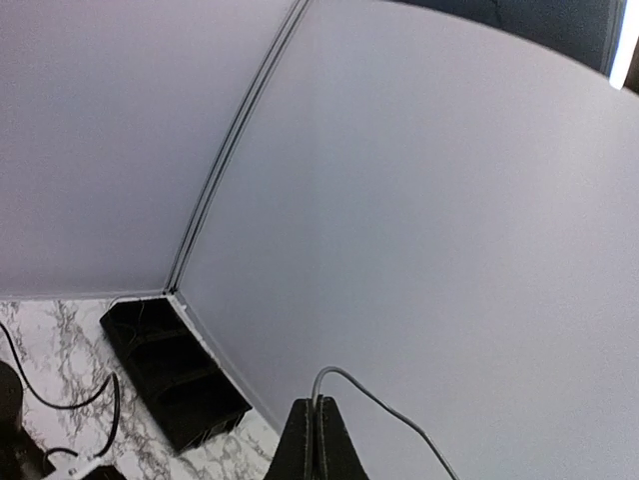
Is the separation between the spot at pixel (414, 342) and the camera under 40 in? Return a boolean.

True

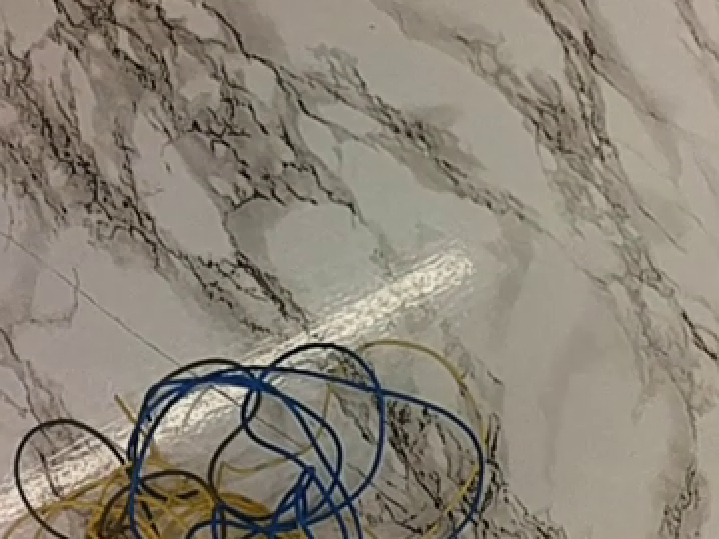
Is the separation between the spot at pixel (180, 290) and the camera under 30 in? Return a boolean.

True

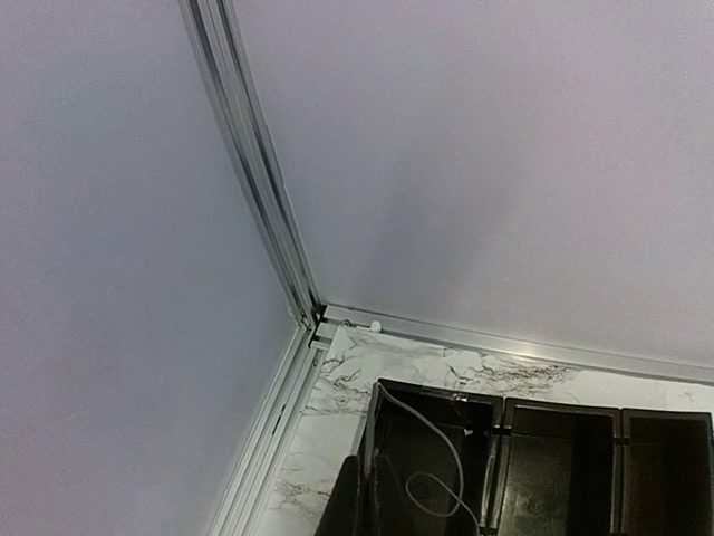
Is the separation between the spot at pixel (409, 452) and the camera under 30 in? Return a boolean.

True

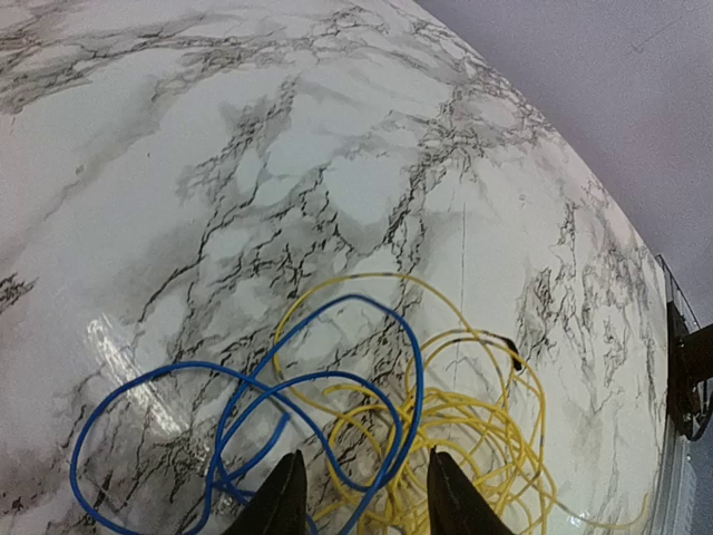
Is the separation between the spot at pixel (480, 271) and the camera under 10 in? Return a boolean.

True

